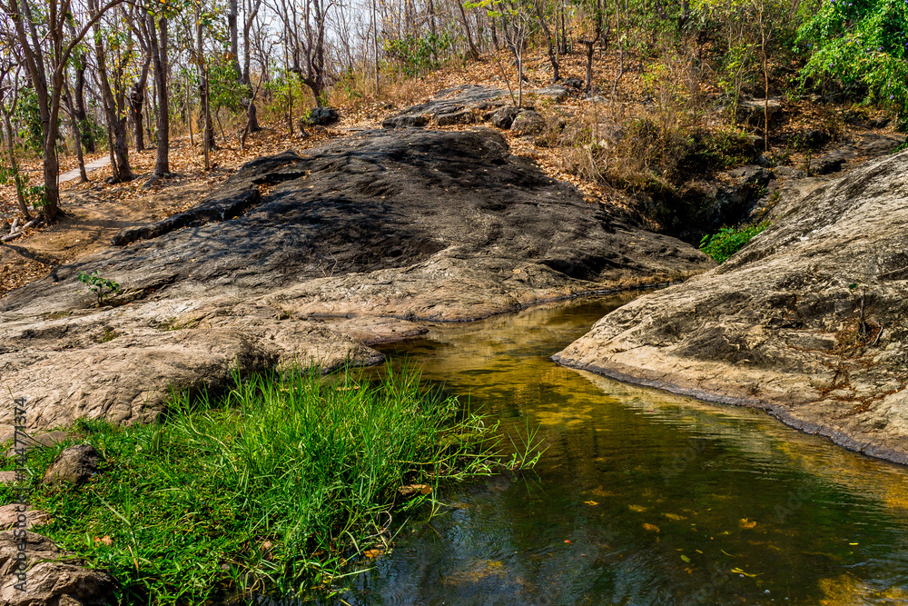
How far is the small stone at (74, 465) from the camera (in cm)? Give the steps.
Opposite edges: (43, 478), (99, 457)
Actual size ≈ 31.5 cm
Apparent size = √((99 − 43)² + (478 − 457)²) = 60 px
Focal length ≈ 580 px
Distance from the camera = focal length × actual size / apparent size = 580 × 31.5 / 60 = 304.5 cm
